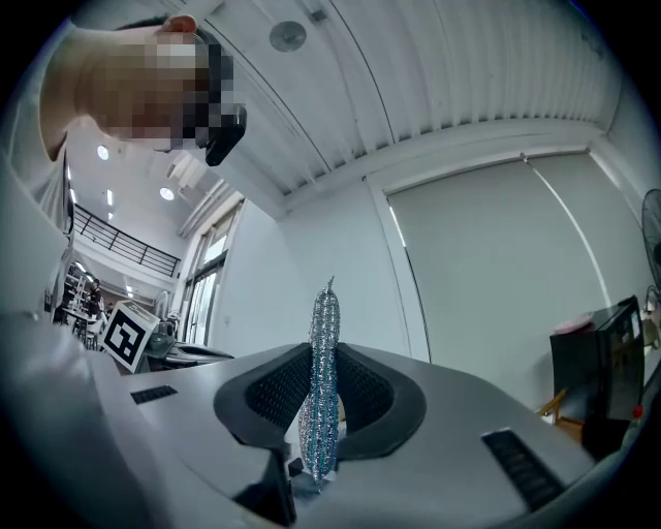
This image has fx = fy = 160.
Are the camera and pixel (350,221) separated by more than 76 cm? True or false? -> true
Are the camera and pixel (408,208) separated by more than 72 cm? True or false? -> true
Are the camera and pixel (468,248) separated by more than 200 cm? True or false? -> false
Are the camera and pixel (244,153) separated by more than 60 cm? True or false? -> true
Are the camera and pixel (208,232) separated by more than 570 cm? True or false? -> false
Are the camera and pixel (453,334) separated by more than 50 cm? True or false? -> true
